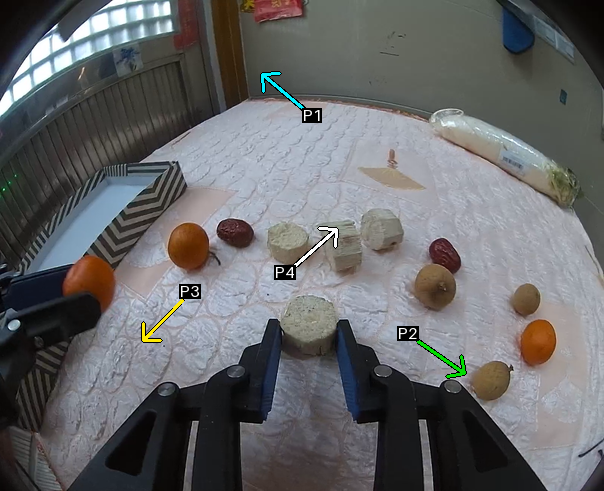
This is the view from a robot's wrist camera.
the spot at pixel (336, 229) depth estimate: 13.7cm
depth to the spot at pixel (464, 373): 10.1cm
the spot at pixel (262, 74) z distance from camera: 56.0cm
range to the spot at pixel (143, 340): 12.2cm
